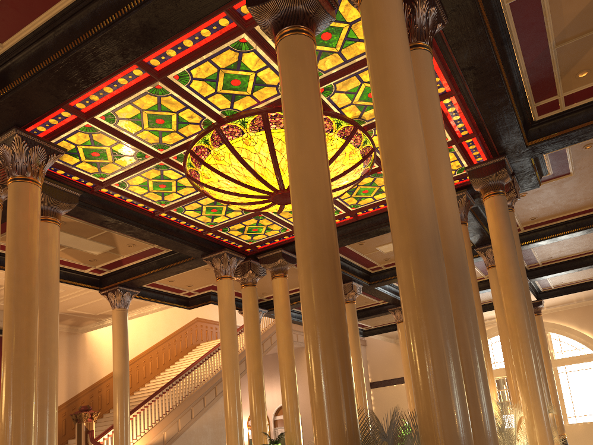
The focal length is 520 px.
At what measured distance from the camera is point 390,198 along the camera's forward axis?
386 centimetres

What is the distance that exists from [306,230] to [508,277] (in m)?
4.88

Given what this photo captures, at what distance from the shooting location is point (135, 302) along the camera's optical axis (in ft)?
49.7

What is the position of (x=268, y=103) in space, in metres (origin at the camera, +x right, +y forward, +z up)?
(-0.37, 7.11, 1.50)

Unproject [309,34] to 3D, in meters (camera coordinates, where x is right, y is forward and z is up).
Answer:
(0.11, 4.91, 1.62)

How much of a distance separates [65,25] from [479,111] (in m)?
4.94

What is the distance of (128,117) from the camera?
715 cm

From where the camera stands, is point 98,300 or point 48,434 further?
point 98,300

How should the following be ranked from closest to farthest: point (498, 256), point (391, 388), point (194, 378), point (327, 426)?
point (327, 426)
point (498, 256)
point (194, 378)
point (391, 388)

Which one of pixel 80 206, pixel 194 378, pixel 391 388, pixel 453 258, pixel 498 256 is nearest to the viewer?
pixel 453 258

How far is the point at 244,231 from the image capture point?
10844 millimetres

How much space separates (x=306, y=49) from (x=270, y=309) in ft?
39.4

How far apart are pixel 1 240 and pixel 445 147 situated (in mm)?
8814

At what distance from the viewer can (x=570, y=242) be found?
44.6 ft

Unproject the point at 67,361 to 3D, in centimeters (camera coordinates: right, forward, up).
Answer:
(-719, 1641, -440)

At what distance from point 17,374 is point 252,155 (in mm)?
3958

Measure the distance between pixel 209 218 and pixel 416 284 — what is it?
708cm

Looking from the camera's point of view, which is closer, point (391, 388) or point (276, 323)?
point (276, 323)

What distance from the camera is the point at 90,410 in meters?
12.1

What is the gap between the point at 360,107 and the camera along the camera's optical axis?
24.1 ft

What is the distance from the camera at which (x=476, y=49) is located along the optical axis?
6.05 metres

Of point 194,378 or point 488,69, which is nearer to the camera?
point 488,69

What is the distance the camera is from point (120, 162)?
8.10m
